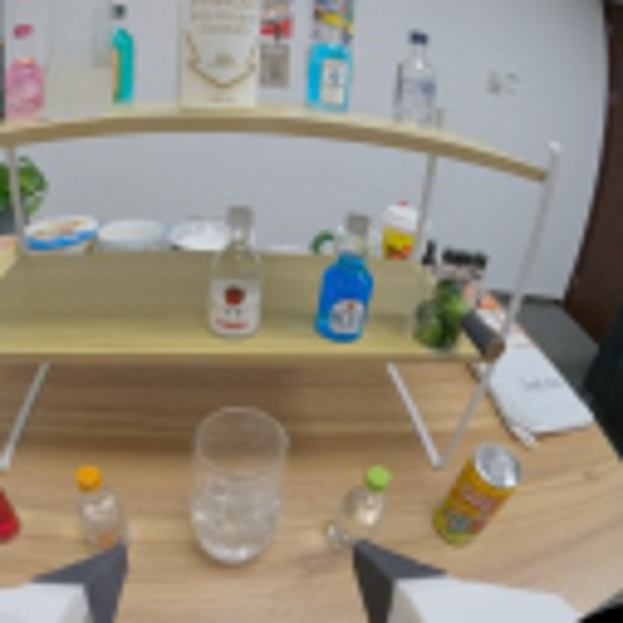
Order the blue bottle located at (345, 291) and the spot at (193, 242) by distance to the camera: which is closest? blue bottle located at (345, 291)
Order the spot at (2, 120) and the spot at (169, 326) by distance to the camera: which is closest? spot at (2, 120)
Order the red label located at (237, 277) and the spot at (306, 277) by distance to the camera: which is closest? red label located at (237, 277)
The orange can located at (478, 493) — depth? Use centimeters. 33
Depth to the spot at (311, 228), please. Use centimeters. 222
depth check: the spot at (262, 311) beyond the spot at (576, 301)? no
